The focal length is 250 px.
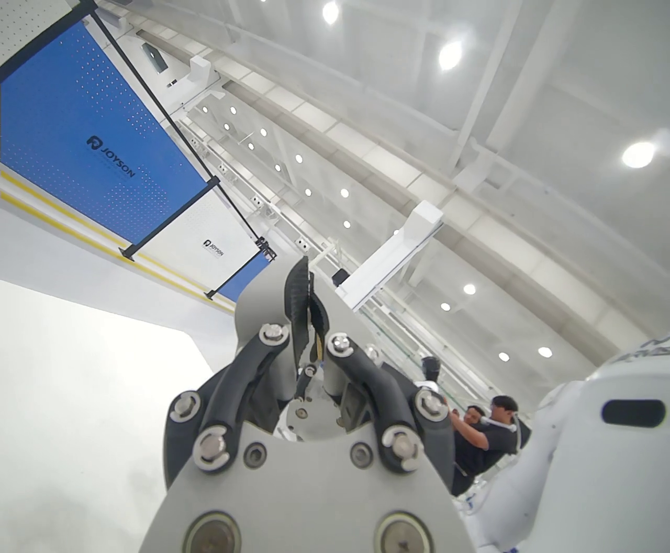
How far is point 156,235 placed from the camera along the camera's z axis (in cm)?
229.1

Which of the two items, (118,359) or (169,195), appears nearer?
(118,359)

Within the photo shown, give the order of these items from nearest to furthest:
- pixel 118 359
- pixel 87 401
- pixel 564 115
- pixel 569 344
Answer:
1. pixel 87 401
2. pixel 118 359
3. pixel 564 115
4. pixel 569 344

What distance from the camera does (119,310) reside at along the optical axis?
1613 mm

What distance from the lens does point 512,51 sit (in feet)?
9.377

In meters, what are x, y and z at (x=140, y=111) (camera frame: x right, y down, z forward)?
(-1.195, -1.139, 1.602)

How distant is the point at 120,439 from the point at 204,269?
300.8cm

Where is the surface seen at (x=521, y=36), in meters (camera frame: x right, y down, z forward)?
(2.492, -2.964, 2.691)

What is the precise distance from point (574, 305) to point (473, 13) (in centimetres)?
495.0

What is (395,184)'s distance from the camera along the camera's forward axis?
18.696 feet

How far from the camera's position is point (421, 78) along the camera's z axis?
13.832 ft

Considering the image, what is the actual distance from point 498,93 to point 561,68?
0.773 meters

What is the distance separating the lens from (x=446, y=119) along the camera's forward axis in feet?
14.499

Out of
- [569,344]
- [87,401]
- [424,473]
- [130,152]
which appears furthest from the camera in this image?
[569,344]

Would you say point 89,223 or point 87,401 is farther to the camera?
point 89,223

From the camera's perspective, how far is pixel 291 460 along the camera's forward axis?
6.6 cm

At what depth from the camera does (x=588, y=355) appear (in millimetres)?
4571

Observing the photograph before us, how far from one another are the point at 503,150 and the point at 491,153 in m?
0.169

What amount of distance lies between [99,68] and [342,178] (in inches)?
227.44

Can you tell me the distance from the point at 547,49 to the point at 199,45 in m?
8.676

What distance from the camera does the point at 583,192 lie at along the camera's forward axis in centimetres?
350.5

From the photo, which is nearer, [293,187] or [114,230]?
[114,230]

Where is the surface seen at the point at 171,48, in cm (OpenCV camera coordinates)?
(-438.9, -694.8, 697.0)
